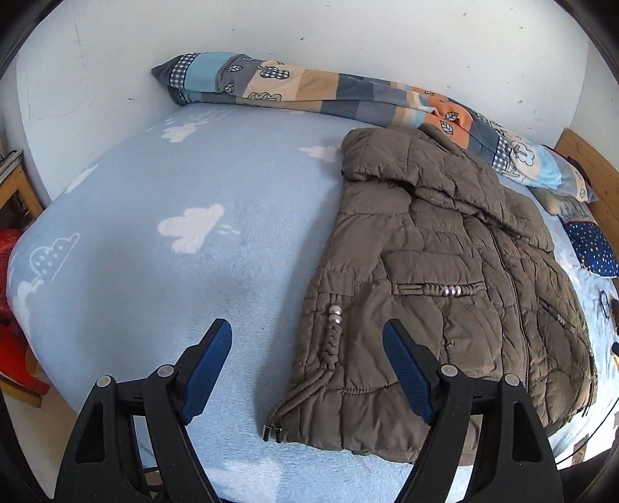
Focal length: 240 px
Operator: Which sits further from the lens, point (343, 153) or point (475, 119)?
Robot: point (475, 119)
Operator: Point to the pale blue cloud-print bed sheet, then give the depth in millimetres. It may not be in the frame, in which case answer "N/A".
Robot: (174, 252), 259 millimetres
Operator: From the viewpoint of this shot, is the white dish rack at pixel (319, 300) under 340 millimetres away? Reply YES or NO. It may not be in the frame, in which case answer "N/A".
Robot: N/A
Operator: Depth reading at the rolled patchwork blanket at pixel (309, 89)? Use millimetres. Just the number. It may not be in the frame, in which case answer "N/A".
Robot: 595
